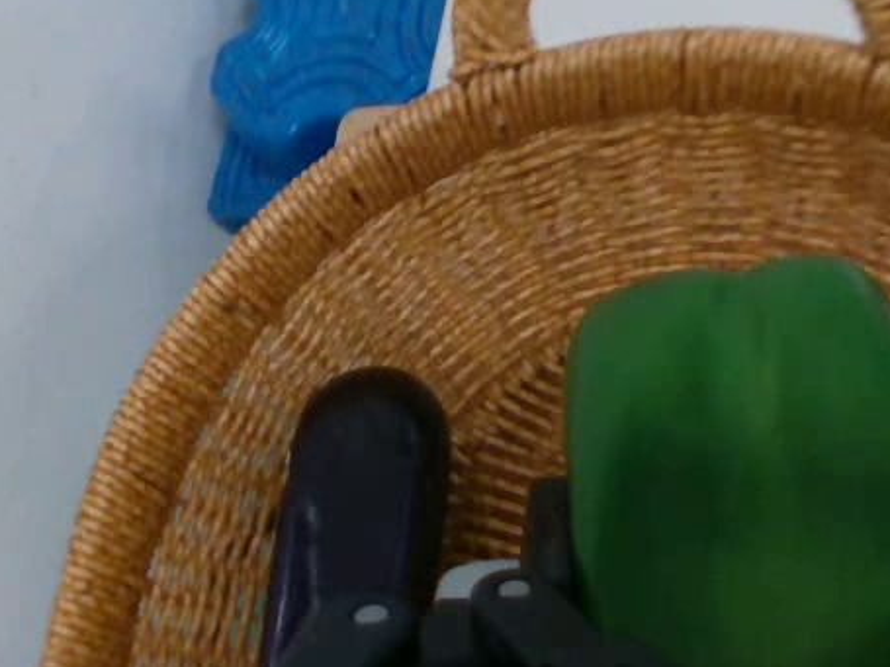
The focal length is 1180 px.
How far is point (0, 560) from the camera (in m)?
0.50
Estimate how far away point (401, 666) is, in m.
0.14
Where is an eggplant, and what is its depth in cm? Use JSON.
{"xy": [356, 513], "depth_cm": 27.5}
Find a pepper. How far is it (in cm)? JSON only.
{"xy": [769, 476], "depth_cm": 15.7}
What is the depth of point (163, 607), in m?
0.29
